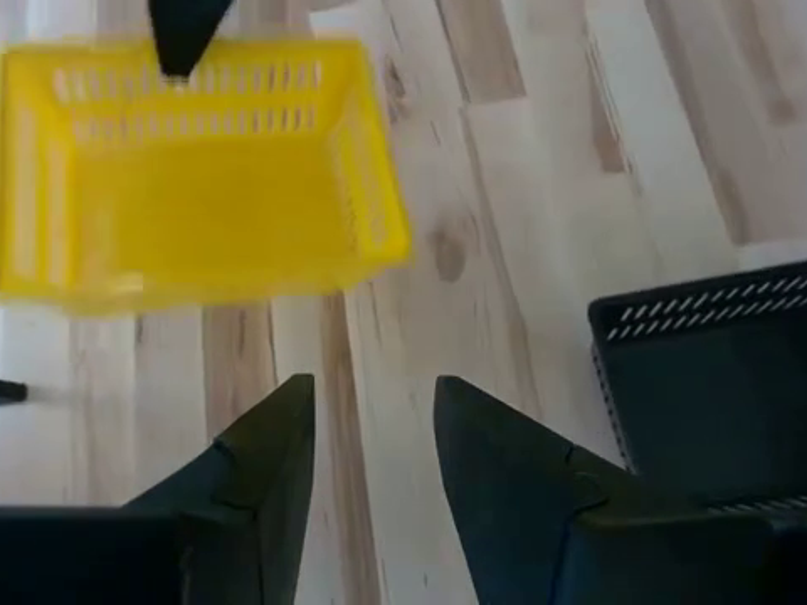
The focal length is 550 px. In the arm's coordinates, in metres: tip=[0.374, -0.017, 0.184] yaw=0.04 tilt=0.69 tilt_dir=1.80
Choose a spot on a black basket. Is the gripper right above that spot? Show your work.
Black basket: at (728, 353)
Going straight down, the gripper lands at: (411, 460)
Error right in the picture ~ 0.171 m
Error up in the picture ~ 0.052 m
Picture right, in the arm's axes = (cos(yaw), sin(yaw)) = (cos(0.04), sin(0.04)) = (0.999, 0.040)
Picture up, in the arm's axes = (-sin(yaw), cos(yaw)) = (-0.040, 0.999)
Move = error right * picture right + error up * picture up = 0.171 * (0.999, 0.040) + 0.052 * (-0.040, 0.999) = (0.169, 0.059) m
New position = tip + move = (0.374, -0.017) + (0.169, 0.059) = (0.543, 0.042) m
Length of the move = sqrt(0.169**2 + 0.059**2) = 0.179 m
Lined up (within 0.02 m)? 0.179 >= 0.02, so no
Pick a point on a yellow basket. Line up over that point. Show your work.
Yellow basket: at (202, 190)
Going straight down, the gripper lands at: (411, 460)
Error right in the picture ~ -0.102 m
Error up in the picture ~ 0.134 m
Picture right, in the arm's axes = (cos(yaw), sin(yaw)) = (cos(0.04), sin(0.04)) = (0.999, 0.040)
Picture up, in the arm's axes = (-sin(yaw), cos(yaw)) = (-0.040, 0.999)
Move = error right * picture right + error up * picture up = -0.102 * (0.999, 0.040) + 0.134 * (-0.040, 0.999) = (-0.107, 0.130) m
New position = tip + move = (0.374, -0.017) + (-0.107, 0.130) = (0.267, 0.113) m
Length of the move = sqrt((-0.107)**2 + 0.130**2) = 0.168 m
Already lined up (within 0.02 m)? 0.168 >= 0.02, so no
